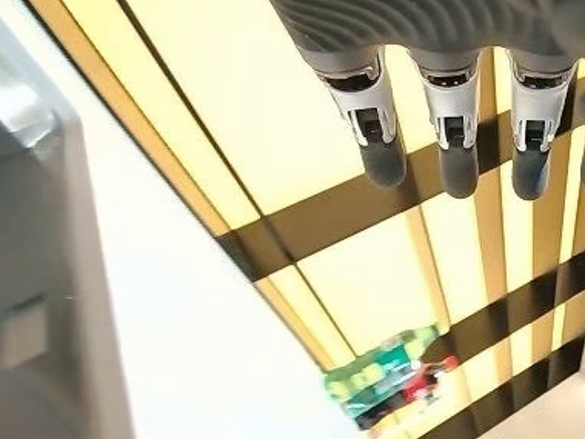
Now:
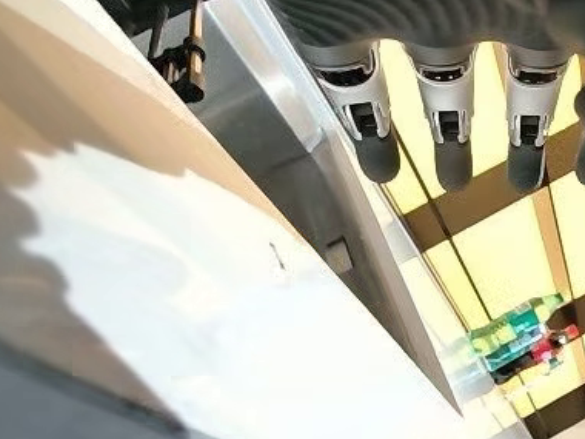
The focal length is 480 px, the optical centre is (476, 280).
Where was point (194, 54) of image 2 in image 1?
out of view
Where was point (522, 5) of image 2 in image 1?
on the gripper
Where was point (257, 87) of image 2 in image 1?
out of view
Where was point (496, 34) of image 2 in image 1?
on the gripper
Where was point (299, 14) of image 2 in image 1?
on the gripper
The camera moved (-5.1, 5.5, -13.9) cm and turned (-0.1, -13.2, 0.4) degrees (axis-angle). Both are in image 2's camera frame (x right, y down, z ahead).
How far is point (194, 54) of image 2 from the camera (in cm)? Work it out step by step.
Match in image 1: out of view, so can't triangulate
Depth ≈ 31.6 cm
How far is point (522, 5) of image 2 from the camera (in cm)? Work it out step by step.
Match in image 1: it moves with the camera, so can't triangulate
Depth ≈ 7.0 cm
